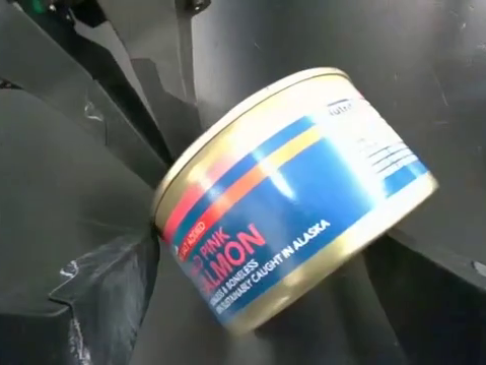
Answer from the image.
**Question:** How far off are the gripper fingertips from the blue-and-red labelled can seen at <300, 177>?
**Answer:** 0.033 m

